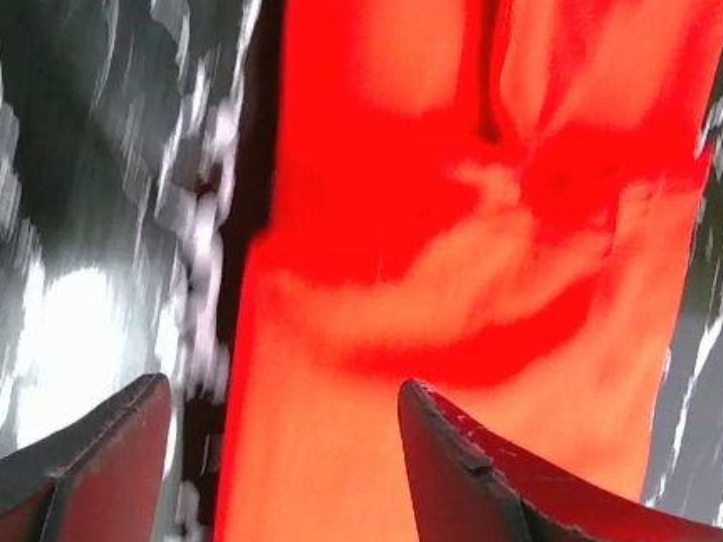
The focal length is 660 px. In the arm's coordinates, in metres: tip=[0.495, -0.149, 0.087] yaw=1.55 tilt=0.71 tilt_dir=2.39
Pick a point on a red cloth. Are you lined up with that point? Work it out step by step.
Red cloth: at (500, 62)
Going straight down, the gripper lands at: (177, 300)
Offset right in the image ≈ 0.106 m
Offset up in the image ≈ 0.071 m
Image right, in the arm's axes = (cos(yaw), sin(yaw)) = (cos(1.55), sin(1.55)) = (0.021, 1.000)
Image up, in the arm's axes = (-sin(yaw), cos(yaw)) = (-1.000, 0.021)
Move = offset right × image right + offset up × image up = 0.106 × (0.021, 1.000) + 0.071 × (-1.000, 0.021) = (-0.069, 0.107) m
New position = tip + move = (0.495, -0.149) + (-0.069, 0.107) = (0.426, -0.042) m
Length of the move = √((-0.069)² + 0.107²) = 0.127 m
Lined up (within 0.02 m)? 0.127 ≥ 0.02, so no
